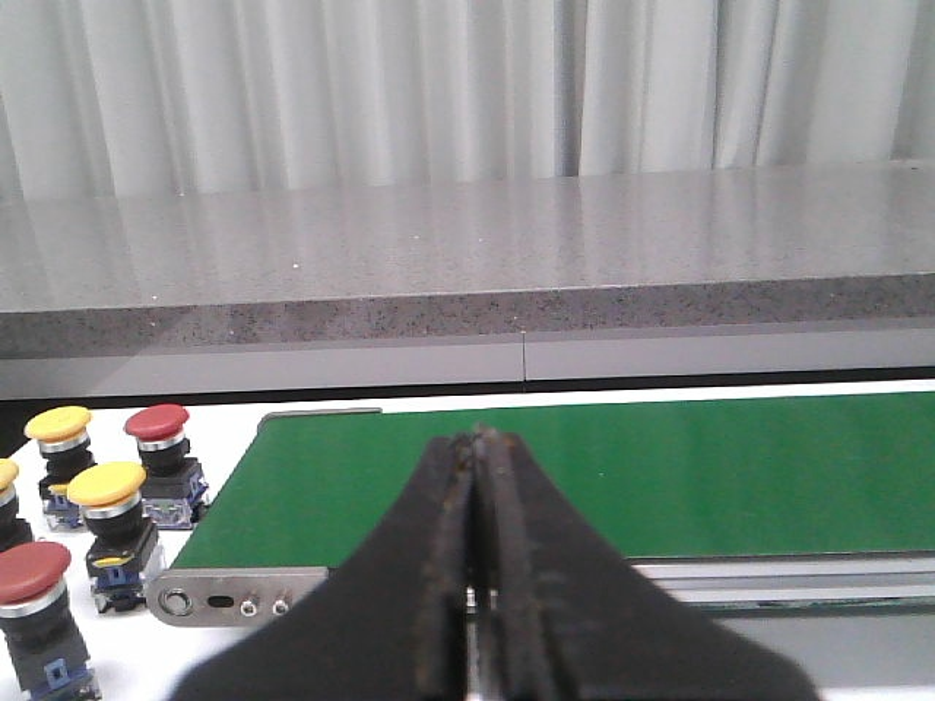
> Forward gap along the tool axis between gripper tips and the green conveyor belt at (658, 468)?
23.0 centimeters
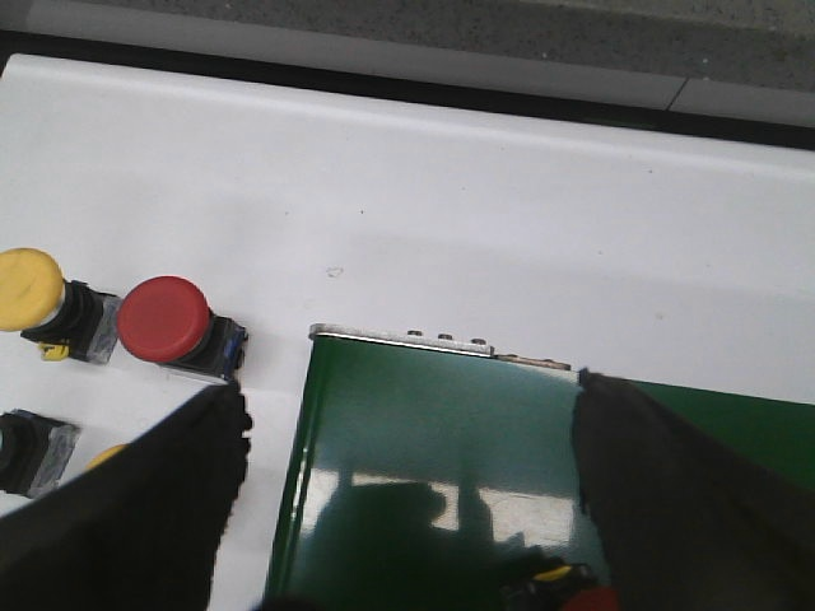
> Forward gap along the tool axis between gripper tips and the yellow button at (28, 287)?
15.6 centimeters
